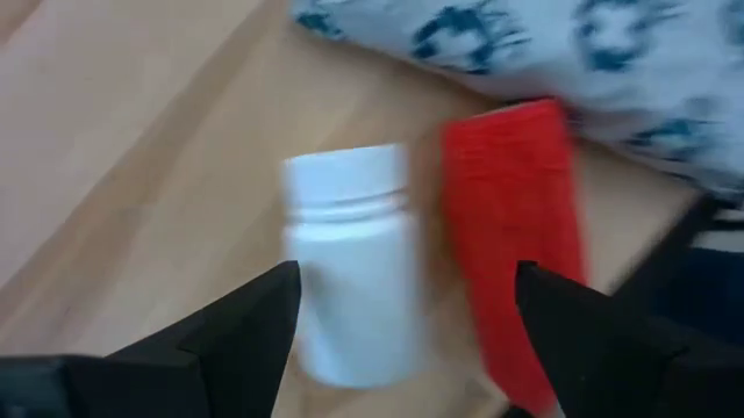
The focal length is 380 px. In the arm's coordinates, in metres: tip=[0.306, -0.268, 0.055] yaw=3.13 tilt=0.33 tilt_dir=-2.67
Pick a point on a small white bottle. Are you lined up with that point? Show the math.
Small white bottle: pixel (348, 279)
Spot straight below the gripper: (390, 260)
Gap right in the image ≈ -0.015 m
Gap up in the image ≈ -0.005 m
Image right, in the arm's axes = (cos(yaw), sin(yaw)) = (cos(3.13), sin(3.13)) = (-1.000, 0.012)
Image up, in the arm's axes = (-sin(yaw), cos(yaw)) = (-0.012, -1.000)
Move = gap right × image right + gap up × image up = -0.015 × (-1.000, 0.012) + (-0.005) × (-0.012, -1.000) = (0.015, 0.005) m
Goal = tip + move = (0.306, -0.268) + (0.015, 0.005) = (0.321, -0.263) m
Distance to move = √(0.015² + 0.005²) = 0.016 m
Lined up (within 0.02 m)? 0.016 < 0.02, so yes
